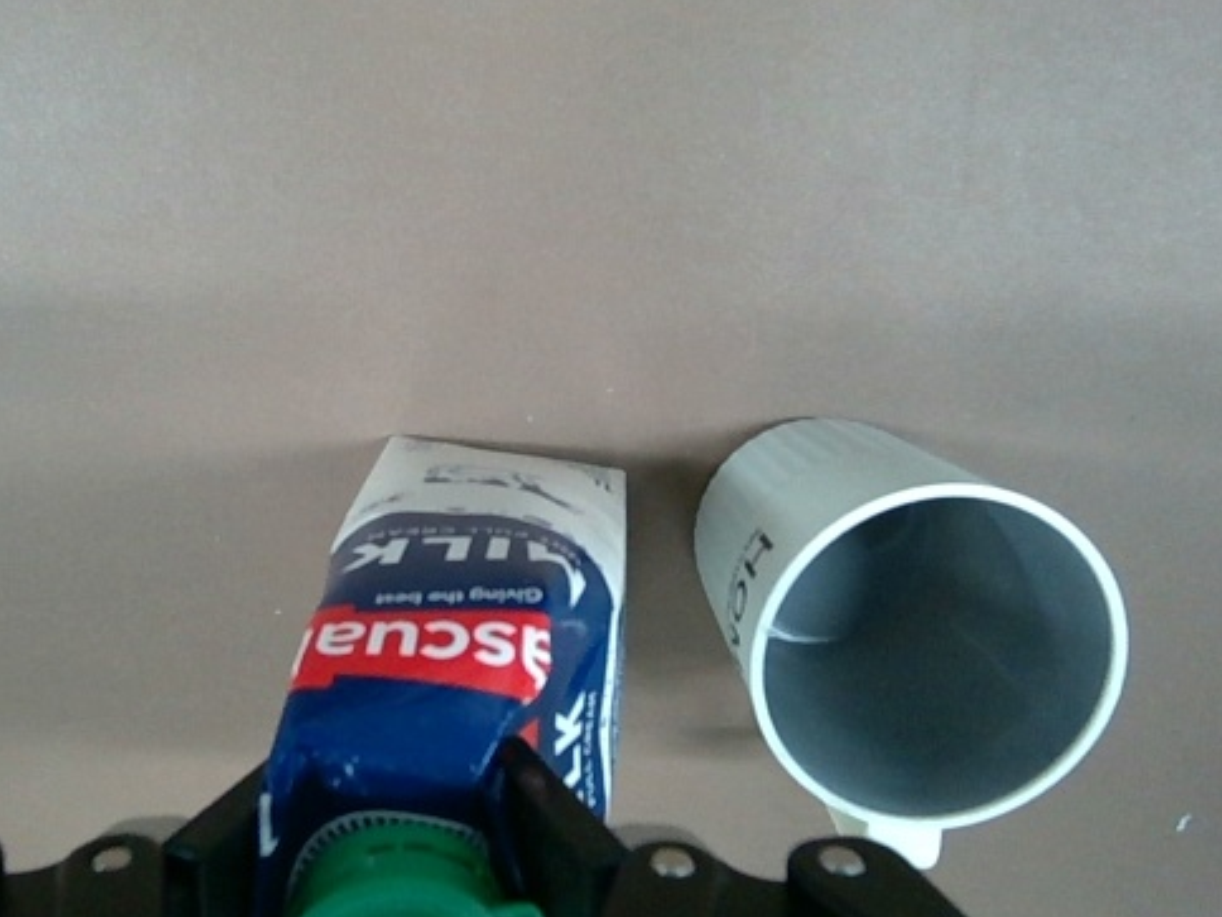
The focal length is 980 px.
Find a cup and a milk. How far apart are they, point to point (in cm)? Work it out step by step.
Cup: at (920, 650), depth ≈ 28.3 cm
Milk: at (465, 635), depth ≈ 14.5 cm
Gap across the image ≈ 13.5 cm
Depth gap = 28.3 − 14.5 = 13.8 cm
Distance = √(gap across the image² + depth gap²) = √(13.5² + 13.8²) = 19.3 cm
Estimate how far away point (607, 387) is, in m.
0.30
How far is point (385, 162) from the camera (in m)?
0.29
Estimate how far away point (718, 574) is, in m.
0.27
